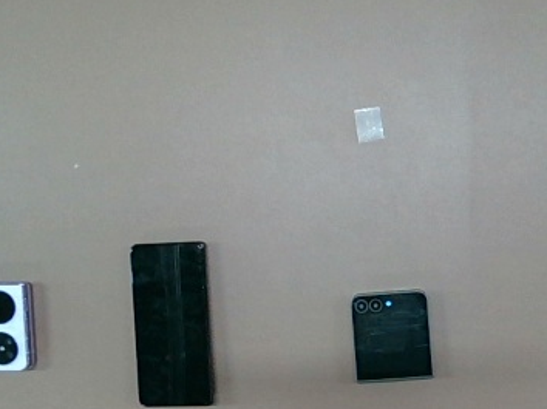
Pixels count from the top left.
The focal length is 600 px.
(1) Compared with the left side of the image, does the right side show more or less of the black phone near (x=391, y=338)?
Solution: More.
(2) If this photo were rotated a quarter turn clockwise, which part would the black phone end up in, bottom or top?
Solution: Bottom.
